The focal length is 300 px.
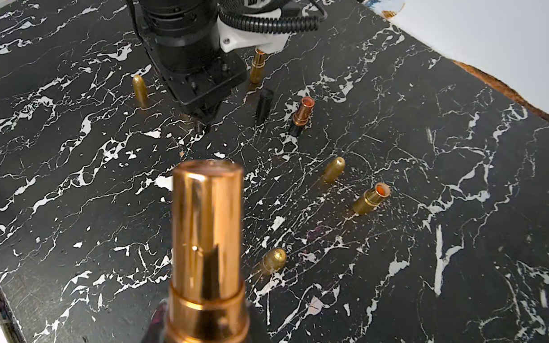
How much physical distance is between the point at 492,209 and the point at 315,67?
0.296 meters

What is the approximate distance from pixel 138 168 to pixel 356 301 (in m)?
0.300

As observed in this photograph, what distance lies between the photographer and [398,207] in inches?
17.16

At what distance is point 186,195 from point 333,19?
0.586 meters

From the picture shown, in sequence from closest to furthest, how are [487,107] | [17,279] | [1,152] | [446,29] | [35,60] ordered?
[17,279]
[1,152]
[35,60]
[487,107]
[446,29]

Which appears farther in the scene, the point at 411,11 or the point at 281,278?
the point at 411,11

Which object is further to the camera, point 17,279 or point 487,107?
point 487,107

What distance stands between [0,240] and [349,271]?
41.5 cm

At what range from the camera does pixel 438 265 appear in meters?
0.414

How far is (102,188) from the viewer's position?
35.6cm

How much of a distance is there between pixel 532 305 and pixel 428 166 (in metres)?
0.171

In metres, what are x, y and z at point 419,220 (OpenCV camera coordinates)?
(0.175, 0.056, 0.435)

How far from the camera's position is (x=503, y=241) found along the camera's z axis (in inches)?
17.54

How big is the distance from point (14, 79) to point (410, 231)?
1.971ft

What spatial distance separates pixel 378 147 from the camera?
470mm

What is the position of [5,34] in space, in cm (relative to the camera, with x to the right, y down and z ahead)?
(-46.1, -21.9, 41.8)

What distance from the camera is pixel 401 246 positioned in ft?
1.359

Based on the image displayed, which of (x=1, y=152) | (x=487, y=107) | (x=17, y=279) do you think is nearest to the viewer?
(x=17, y=279)

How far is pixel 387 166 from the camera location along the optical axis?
18.08 inches

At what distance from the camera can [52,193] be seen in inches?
13.29

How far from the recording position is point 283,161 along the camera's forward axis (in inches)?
16.90

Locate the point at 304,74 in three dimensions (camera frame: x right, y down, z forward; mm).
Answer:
(44, -148, 503)

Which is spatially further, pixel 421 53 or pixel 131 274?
pixel 421 53
